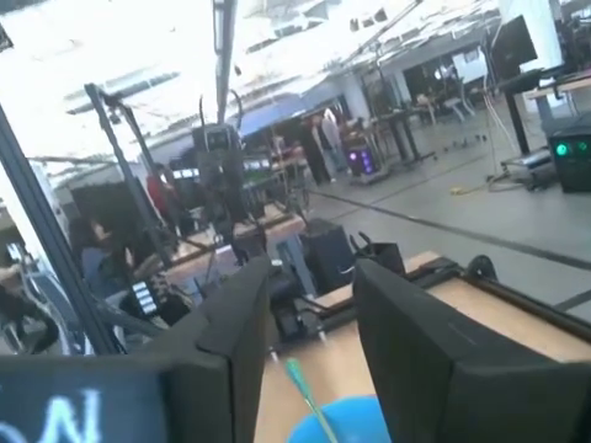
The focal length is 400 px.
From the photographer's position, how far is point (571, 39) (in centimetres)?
353.0

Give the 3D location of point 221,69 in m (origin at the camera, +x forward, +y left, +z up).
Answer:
(4.277, 0.810, 1.641)

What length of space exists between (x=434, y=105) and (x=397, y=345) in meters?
5.21

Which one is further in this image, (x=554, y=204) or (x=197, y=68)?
(x=197, y=68)

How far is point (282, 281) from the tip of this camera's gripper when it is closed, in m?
0.70

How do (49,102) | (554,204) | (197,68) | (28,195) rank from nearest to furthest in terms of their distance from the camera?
(28,195)
(554,204)
(49,102)
(197,68)

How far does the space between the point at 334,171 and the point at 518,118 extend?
77.75 inches

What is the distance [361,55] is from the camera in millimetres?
4765

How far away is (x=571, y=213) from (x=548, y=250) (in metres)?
0.56

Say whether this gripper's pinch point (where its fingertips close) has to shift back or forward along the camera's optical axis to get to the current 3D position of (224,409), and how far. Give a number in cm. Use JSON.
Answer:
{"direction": "back", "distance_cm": 4.8}

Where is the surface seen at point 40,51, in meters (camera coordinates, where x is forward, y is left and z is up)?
(3.443, 2.307, 1.540)

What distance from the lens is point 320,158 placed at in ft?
15.98

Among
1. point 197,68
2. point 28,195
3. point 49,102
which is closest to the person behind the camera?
point 28,195

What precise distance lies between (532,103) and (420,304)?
4.58 metres

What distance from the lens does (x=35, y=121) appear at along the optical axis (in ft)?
12.08

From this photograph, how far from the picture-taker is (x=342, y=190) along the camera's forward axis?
4.91 m

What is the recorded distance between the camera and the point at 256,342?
82 mm

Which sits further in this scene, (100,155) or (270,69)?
(270,69)

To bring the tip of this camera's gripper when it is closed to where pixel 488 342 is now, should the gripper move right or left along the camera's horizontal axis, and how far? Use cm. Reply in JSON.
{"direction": "right", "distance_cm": 2.8}

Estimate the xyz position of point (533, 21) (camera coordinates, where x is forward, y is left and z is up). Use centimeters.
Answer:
(360.0, -206.7, 174.3)

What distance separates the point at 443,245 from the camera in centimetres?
301.6

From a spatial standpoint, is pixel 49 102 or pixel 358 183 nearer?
pixel 49 102

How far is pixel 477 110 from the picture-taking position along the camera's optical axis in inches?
186.06

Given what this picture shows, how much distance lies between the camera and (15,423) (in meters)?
0.03

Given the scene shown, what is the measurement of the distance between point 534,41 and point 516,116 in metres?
0.69

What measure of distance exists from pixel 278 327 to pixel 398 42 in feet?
15.33

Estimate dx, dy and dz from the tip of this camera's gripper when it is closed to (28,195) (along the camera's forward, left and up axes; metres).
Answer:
(0.576, 0.483, 0.066)
